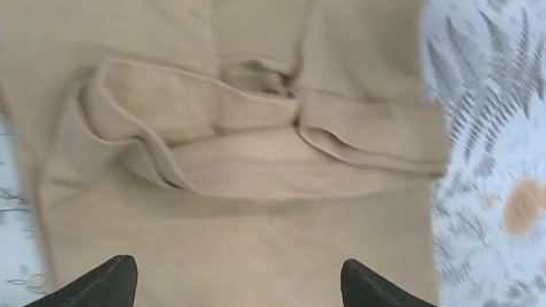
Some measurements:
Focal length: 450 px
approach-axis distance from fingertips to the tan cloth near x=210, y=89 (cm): 8.6
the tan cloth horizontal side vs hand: left
